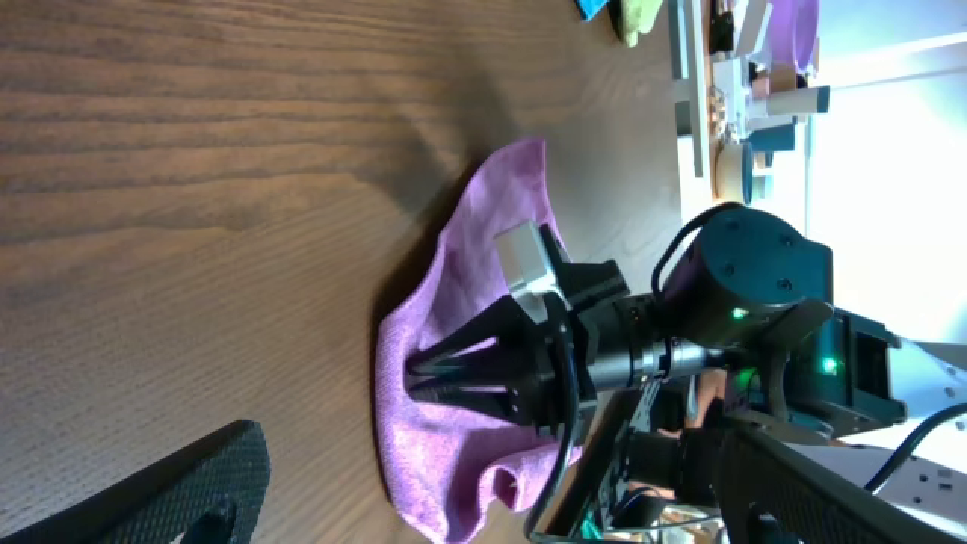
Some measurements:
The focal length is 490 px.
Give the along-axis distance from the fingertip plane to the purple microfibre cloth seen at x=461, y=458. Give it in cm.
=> 19.3 cm.
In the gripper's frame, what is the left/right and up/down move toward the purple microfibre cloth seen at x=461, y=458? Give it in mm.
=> Left: 19 mm, down: 209 mm.
